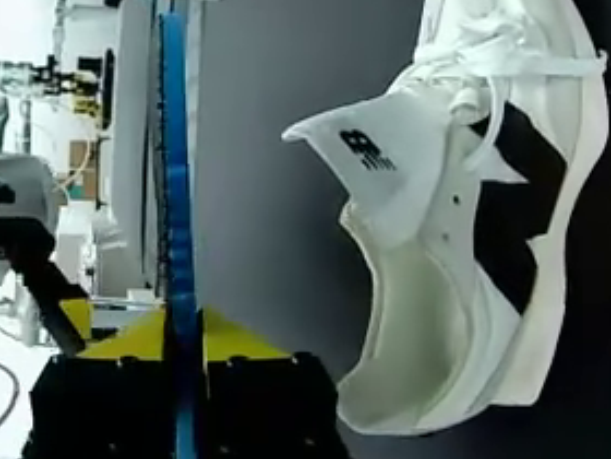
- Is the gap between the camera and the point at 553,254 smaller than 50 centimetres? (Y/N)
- Y
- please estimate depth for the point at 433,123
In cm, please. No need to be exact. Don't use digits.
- Twenty centimetres
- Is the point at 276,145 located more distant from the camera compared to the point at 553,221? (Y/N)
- Y
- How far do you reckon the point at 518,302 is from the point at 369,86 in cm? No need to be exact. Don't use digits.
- Twenty-five centimetres
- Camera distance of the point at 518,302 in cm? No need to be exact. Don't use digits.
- Twenty-one centimetres
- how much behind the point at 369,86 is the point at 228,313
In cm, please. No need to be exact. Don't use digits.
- Thirty-six centimetres
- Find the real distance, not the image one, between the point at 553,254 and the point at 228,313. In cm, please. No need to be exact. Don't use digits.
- Sixty centimetres
